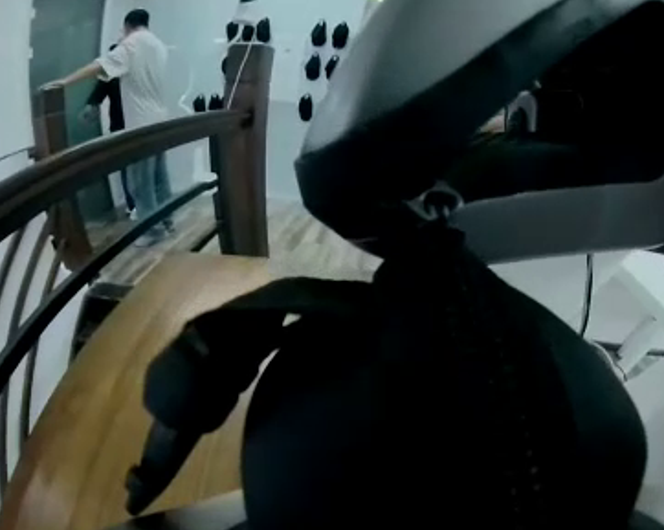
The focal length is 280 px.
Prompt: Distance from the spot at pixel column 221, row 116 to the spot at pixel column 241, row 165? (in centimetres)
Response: About 26.3 centimetres

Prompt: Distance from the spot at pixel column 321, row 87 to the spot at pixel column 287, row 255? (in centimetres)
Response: About 170.5 centimetres

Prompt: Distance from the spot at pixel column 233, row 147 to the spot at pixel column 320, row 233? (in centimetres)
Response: About 148.0 centimetres

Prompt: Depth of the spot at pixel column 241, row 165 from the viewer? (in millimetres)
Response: About 1246 millimetres

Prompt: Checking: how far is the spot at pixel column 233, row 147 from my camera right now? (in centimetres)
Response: About 118.7 centimetres

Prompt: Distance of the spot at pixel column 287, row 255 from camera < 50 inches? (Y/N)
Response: N

